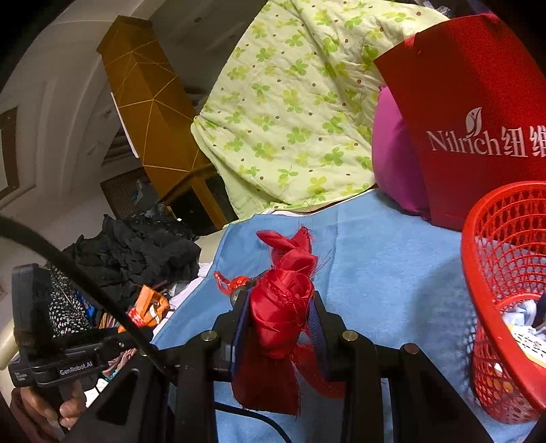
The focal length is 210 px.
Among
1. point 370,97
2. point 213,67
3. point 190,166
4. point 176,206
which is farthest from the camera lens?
point 213,67

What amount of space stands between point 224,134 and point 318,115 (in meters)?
0.560

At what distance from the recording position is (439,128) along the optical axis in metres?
0.196

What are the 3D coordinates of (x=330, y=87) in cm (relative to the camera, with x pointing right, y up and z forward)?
(26.6, 74.9, 80.3)

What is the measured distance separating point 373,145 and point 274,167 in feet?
1.903

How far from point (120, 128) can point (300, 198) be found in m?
3.722

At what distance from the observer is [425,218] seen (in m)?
0.365

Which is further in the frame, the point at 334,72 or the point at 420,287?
the point at 334,72

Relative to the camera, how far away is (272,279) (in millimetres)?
113

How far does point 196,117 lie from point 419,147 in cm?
136.5

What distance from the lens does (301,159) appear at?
39.23 inches

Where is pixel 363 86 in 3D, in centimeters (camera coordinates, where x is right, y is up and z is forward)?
(33.4, 58.7, 58.9)

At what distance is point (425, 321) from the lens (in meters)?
0.194

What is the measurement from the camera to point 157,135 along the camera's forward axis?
1038 mm

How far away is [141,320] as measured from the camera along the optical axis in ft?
0.558

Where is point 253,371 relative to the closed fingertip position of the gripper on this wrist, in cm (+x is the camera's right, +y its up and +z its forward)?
(-1.3, -3.4, -3.4)

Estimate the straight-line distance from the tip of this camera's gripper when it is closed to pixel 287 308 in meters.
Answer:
0.025

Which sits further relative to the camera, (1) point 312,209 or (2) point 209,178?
(2) point 209,178

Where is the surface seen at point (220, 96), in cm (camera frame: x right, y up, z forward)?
(-34.7, 88.6, 103.4)

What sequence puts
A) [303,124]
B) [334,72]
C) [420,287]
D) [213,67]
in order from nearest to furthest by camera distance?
1. [420,287]
2. [334,72]
3. [303,124]
4. [213,67]

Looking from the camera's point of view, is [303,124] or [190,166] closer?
[303,124]

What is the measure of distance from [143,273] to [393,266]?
855mm

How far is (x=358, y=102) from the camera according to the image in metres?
0.690

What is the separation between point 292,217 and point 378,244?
46.9 centimetres

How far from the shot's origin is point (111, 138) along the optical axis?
2.479 meters

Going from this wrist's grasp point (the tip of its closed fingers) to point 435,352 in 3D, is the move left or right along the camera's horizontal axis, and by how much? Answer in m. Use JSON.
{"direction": "right", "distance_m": 0.169}

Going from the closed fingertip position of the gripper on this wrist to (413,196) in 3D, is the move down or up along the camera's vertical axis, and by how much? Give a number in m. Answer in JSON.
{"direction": "up", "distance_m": 0.132}
